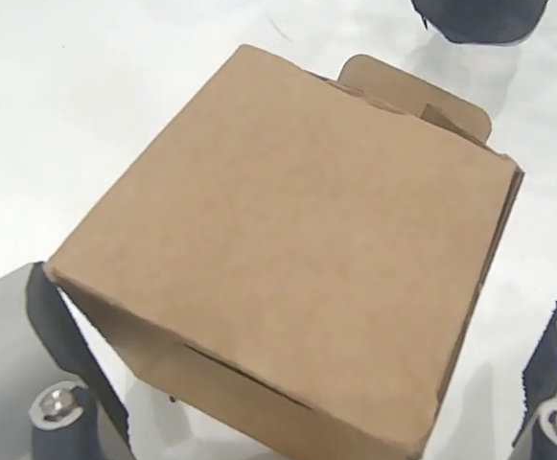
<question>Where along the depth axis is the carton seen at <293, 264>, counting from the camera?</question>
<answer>approximately 93 millimeters</answer>
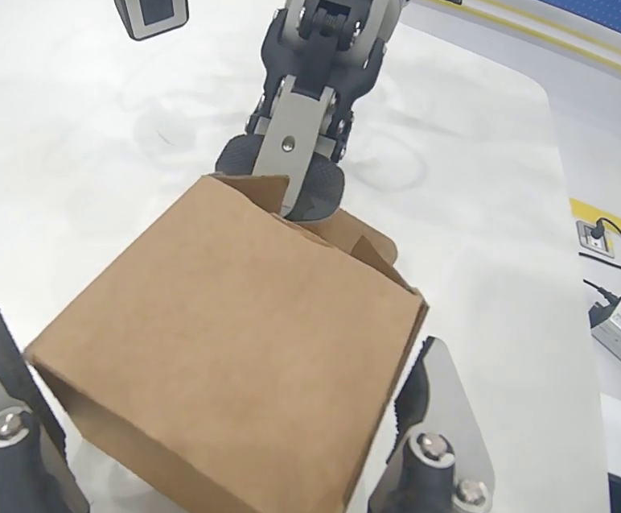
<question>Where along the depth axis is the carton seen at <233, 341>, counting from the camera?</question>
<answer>approximately 95 millimeters</answer>
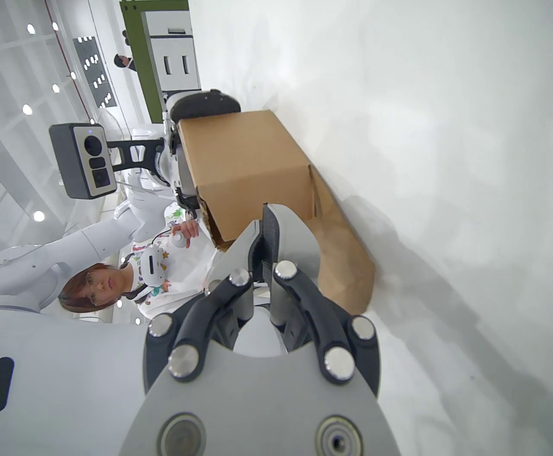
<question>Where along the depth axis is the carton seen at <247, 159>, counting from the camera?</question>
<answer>approximately 142 millimeters</answer>
